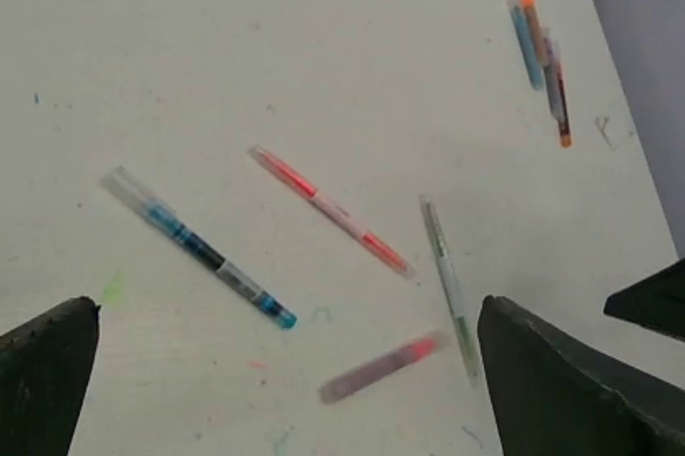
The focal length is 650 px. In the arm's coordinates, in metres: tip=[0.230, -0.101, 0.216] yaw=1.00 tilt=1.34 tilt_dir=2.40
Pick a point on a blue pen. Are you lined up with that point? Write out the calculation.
Blue pen: at (137, 197)
Spot straight below the gripper: (42, 403)
Error right in the picture ~ 0.033 m
Error up in the picture ~ 0.116 m
Picture right, in the arm's axes = (cos(yaw), sin(yaw)) = (cos(1.00), sin(1.00)) = (0.540, 0.841)
Picture up, in the arm's axes = (-sin(yaw), cos(yaw)) = (-0.841, 0.540)
Move = error right * picture right + error up * picture up = 0.033 * (0.540, 0.841) + 0.116 * (-0.841, 0.540) = (-0.080, 0.090) m
New position = tip + move = (0.230, -0.101) + (-0.080, 0.090) = (0.150, -0.011) m
Length of the move = sqrt((-0.080)**2 + 0.090**2) = 0.120 m
Lined up (within 0.02 m)? 0.120 >= 0.02, so no
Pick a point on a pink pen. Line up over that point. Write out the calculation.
Pink pen: at (261, 155)
Spot straight below the gripper: (42, 403)
Error right in the picture ~ 0.113 m
Error up in the picture ~ 0.169 m
Picture right, in the arm's axes = (cos(yaw), sin(yaw)) = (cos(1.00), sin(1.00)) = (0.540, 0.841)
Picture up, in the arm's axes = (-sin(yaw), cos(yaw)) = (-0.841, 0.540)
Move = error right * picture right + error up * picture up = 0.113 * (0.540, 0.841) + 0.169 * (-0.841, 0.540) = (-0.081, 0.186) m
New position = tip + move = (0.230, -0.101) + (-0.081, 0.186) = (0.149, 0.085) m
Length of the move = sqrt((-0.081)**2 + 0.186**2) = 0.203 m
Already lined up (within 0.02 m)? 0.203 >= 0.02, so no
